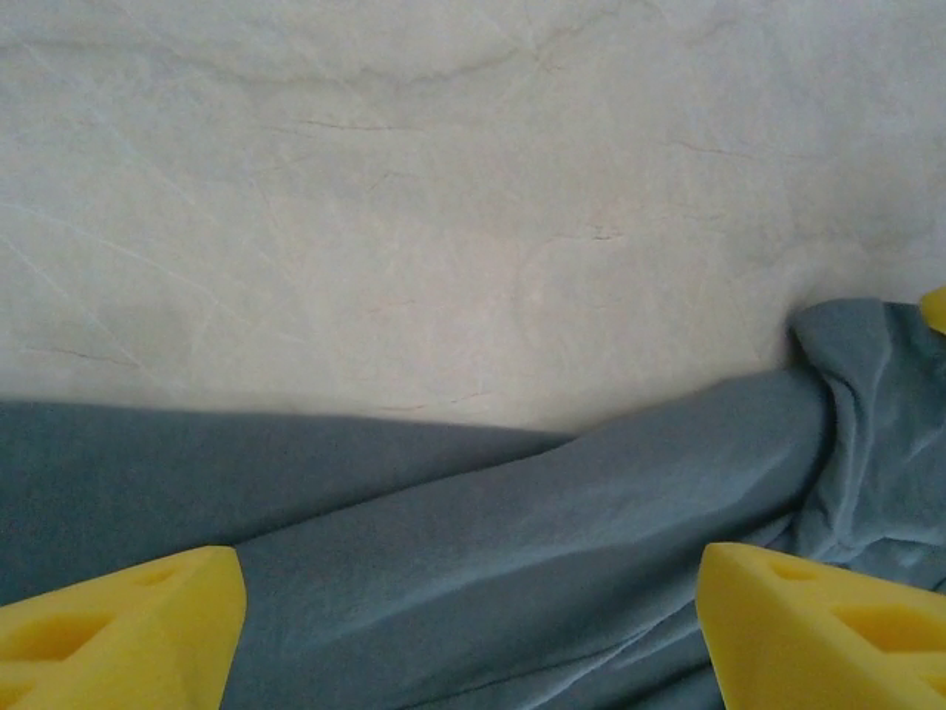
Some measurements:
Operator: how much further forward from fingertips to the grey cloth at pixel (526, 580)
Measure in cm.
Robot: roughly 7.6 centimeters
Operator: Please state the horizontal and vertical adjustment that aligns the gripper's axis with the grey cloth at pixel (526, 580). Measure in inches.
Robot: right 0.8 inches, down 3.3 inches
